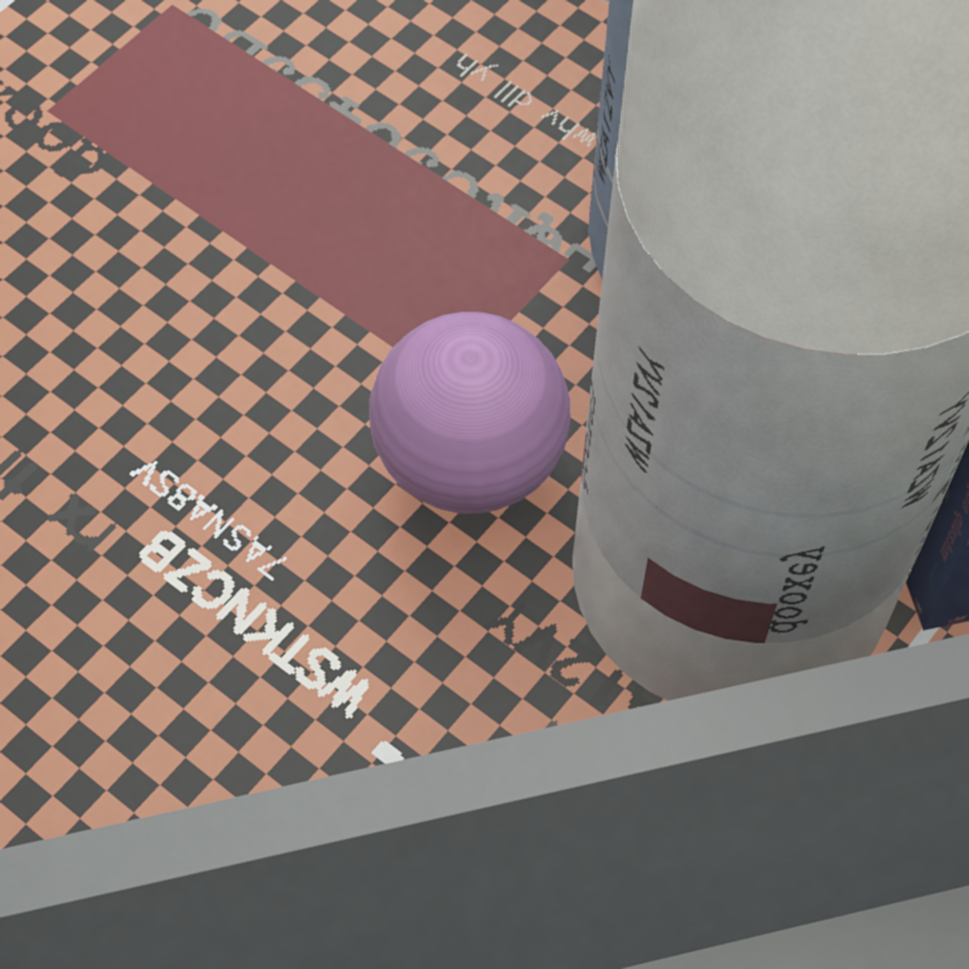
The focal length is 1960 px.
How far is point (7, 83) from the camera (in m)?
0.536
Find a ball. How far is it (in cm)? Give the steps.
Position in the image: (469, 413)
Edge pixels: (369, 412), (570, 412)
Apparent size = 570 - 369 = 201 px
Real size ≈ 4.6 cm
Distance = focal length × real size / apparent size = 1960 × 4.6 / 201 = 44.9 cm
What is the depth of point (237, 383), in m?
0.489
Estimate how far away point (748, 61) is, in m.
0.280
